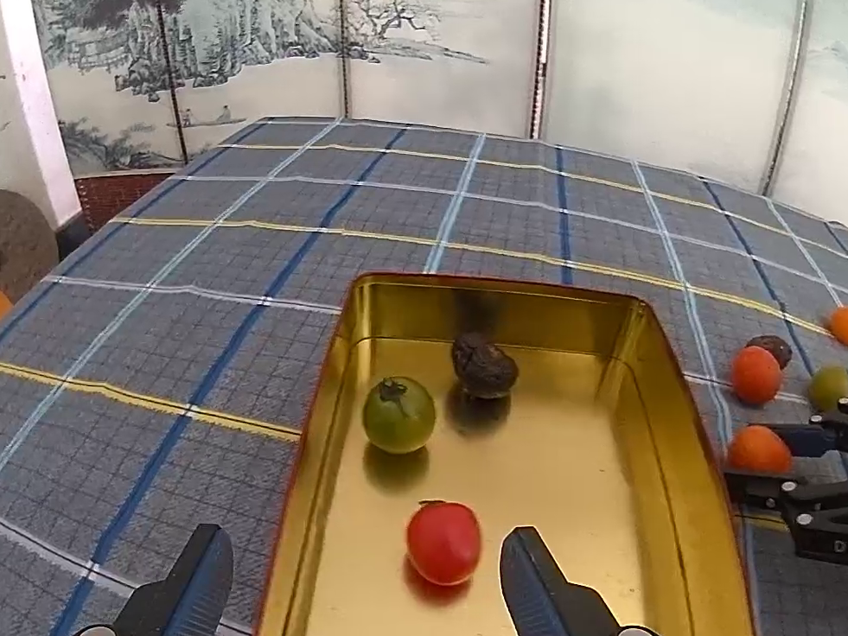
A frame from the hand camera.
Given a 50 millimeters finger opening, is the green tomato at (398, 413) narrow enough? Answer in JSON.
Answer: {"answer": true}
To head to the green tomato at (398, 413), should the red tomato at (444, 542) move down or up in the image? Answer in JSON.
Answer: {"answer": "up"}
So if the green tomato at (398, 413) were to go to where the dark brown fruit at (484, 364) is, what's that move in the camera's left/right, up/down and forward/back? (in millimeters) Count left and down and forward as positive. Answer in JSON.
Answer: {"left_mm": -46, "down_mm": -24, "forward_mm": 27}
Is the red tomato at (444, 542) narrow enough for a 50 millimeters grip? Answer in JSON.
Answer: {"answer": true}
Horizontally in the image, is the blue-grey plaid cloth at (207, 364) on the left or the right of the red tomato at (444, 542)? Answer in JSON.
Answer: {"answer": "left"}
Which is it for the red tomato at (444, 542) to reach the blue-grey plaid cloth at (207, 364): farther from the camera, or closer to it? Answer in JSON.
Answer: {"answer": "farther"}
